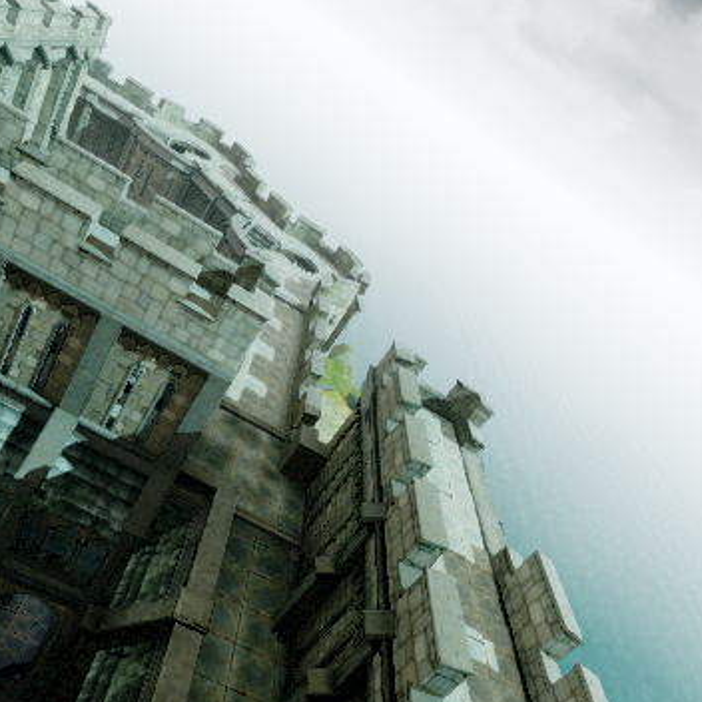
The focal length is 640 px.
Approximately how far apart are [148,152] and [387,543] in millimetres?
42074

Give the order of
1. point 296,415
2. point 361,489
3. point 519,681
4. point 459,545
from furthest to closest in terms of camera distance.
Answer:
point 296,415 > point 361,489 > point 459,545 > point 519,681

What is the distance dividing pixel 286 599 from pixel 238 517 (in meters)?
3.03

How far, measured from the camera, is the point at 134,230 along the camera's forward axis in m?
15.9

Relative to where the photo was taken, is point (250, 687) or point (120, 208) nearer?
point (250, 687)

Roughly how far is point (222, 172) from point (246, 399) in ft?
101

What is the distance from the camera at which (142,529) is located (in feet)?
57.3

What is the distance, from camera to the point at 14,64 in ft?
89.7

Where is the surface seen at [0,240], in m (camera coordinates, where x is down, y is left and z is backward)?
(-2.67, 8.71, -15.56)

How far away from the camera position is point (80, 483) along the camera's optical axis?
17.7m

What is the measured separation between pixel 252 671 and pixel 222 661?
830 mm

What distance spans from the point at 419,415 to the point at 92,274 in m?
11.2

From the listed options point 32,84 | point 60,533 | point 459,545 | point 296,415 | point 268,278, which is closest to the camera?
point 459,545

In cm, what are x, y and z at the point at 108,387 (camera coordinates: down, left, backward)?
(110, 687, -1744)

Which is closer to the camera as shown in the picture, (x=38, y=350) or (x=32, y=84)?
(x=38, y=350)

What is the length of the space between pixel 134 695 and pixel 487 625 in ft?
26.2

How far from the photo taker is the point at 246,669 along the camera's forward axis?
1479 cm

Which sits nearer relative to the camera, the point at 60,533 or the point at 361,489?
the point at 361,489

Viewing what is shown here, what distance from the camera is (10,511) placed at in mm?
17256

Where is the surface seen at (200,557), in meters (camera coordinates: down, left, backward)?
(5.48, 4.01, -16.03)

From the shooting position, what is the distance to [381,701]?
10.7 metres

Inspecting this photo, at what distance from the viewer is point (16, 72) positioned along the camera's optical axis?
2792 cm

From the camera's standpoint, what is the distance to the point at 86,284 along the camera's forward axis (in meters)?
16.0
